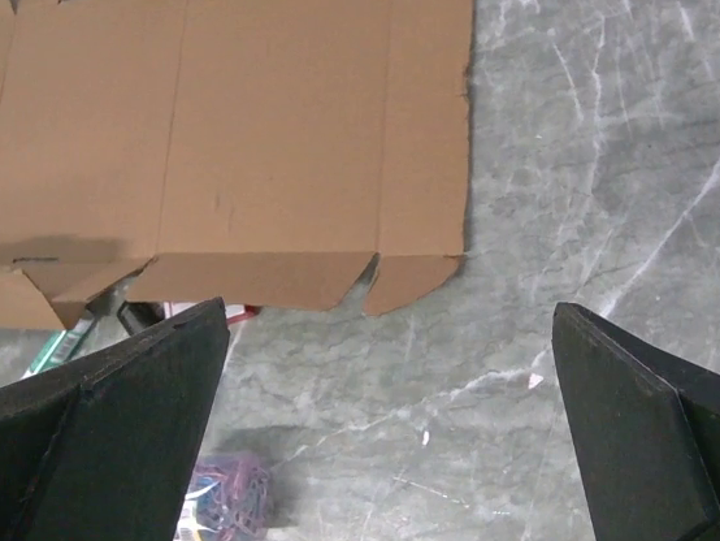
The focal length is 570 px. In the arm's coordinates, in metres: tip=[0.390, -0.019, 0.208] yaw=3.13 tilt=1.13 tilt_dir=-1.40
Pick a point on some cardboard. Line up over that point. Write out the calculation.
Cardboard: pixel (208, 131)
Going straight down, the gripper lands at: (529, 346)
Offset right in the image ≈ -0.244 m
Offset up in the image ≈ 0.171 m
Image right, in the arm's axes = (cos(yaw), sin(yaw)) = (cos(3.13), sin(3.13)) = (-1.000, 0.012)
Image up, in the arm's axes = (-sin(yaw), cos(yaw)) = (-0.012, -1.000)
Move = offset right * image right + offset up * image up = -0.244 * (-1.000, 0.012) + 0.171 * (-0.012, -1.000) = (0.242, -0.174) m
Target = tip + move = (0.390, -0.019) + (0.242, -0.174) = (0.632, -0.193) m
Distance to move = sqrt(0.242^2 + (-0.174)^2) = 0.298 m
Lined up already (within 0.02 m)? 0.298 >= 0.02, so no
